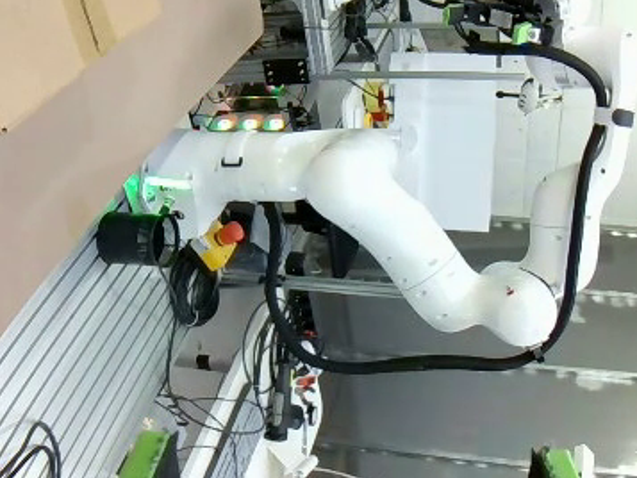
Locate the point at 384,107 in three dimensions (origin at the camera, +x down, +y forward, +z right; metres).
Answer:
(-0.451, 2.181, 0.225)

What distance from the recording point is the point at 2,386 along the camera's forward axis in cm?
72.0

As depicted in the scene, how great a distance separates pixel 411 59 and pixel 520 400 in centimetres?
203.5

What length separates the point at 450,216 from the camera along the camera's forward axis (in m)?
2.154

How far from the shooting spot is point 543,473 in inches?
4.53

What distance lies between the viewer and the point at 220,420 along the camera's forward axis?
114.2cm

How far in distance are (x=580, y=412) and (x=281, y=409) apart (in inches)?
95.99

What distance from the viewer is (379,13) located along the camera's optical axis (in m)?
2.584

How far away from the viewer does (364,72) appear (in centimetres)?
202.8

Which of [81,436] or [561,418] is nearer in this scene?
[81,436]

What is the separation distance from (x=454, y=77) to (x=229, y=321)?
108.9cm

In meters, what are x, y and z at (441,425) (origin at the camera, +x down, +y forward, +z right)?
(0.961, 3.221, 0.644)

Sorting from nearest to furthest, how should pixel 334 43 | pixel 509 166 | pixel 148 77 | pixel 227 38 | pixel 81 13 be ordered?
pixel 81 13 < pixel 148 77 < pixel 227 38 < pixel 334 43 < pixel 509 166

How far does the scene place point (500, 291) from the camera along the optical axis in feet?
3.058

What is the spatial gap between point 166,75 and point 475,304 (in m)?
0.550

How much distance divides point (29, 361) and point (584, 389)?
3195 mm

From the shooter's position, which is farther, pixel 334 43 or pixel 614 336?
pixel 614 336

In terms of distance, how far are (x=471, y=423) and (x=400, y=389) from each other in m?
0.430

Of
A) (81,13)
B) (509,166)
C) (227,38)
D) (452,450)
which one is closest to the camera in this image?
(81,13)

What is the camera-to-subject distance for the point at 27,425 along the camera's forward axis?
766 mm

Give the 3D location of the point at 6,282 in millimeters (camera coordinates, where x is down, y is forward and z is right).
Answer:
(37, 560, -294)

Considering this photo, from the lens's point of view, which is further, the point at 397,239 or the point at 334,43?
the point at 334,43

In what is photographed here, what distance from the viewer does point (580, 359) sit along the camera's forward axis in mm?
3447
